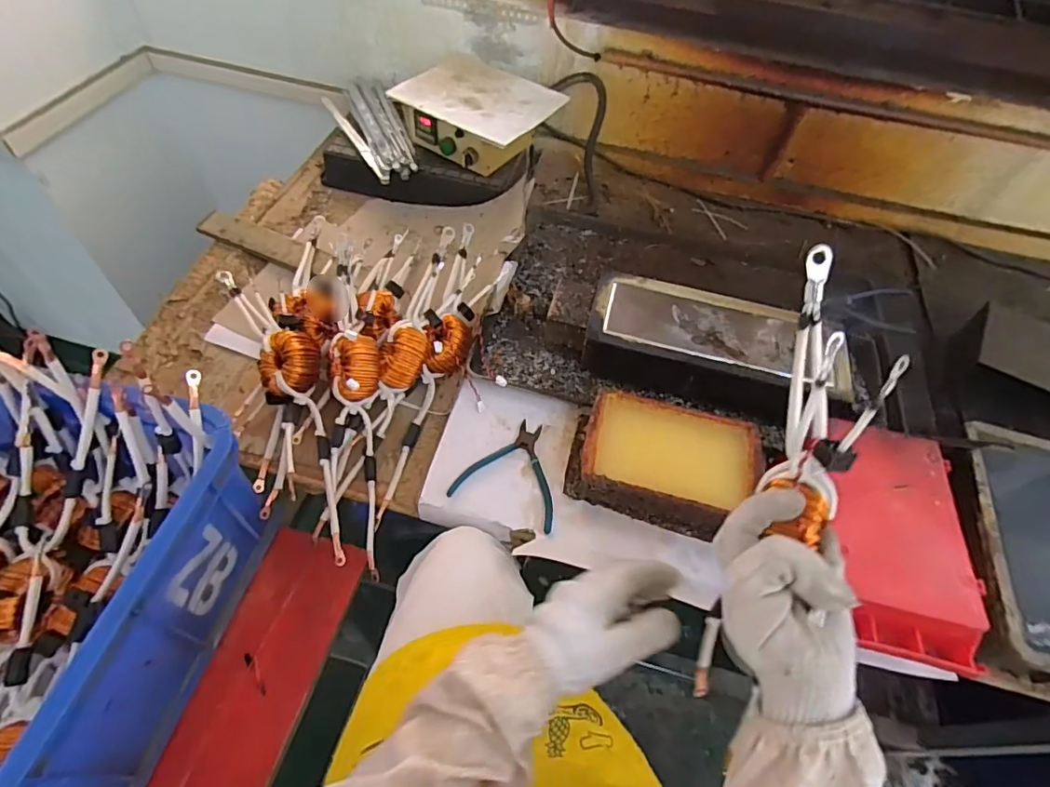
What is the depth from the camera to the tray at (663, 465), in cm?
63.8
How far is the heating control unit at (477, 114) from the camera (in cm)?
93.5
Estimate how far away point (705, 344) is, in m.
0.696
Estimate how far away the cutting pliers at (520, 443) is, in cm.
65.6
